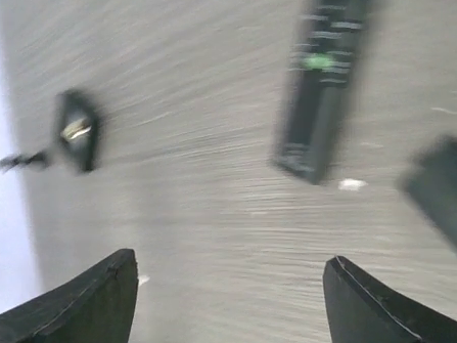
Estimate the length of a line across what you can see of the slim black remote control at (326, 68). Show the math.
Real size ≈ 3.6 cm
Endpoints: (294, 60), (351, 75)
Size in pixels = √((351 − 294)² + (75 − 60)²) = 59 px
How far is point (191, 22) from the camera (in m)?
0.345
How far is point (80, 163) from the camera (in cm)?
49.3
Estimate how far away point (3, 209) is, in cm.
75.0
